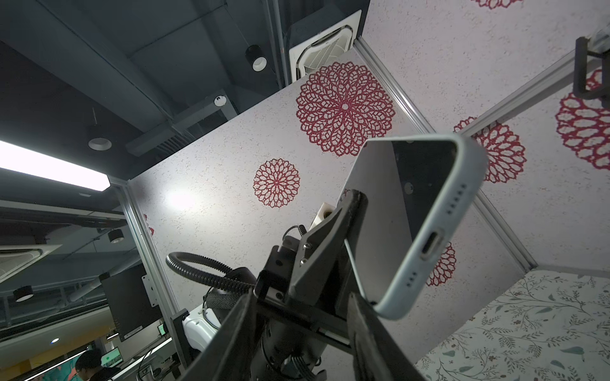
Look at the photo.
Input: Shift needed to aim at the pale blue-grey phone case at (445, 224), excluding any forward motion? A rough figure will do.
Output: Right: 5 centimeters, up: 4 centimeters.
